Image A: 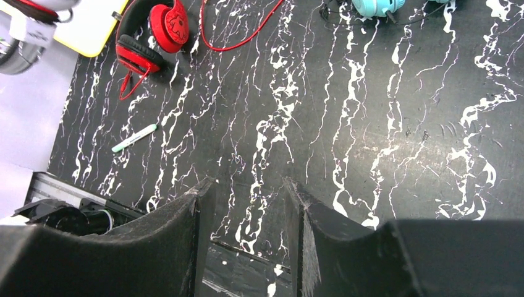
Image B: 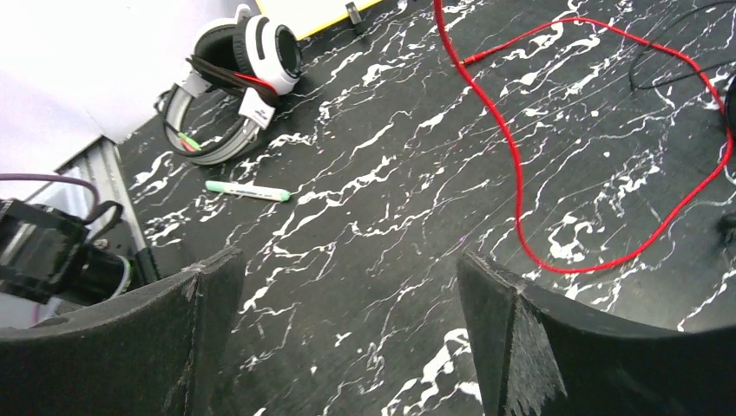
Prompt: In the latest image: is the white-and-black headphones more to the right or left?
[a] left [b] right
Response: a

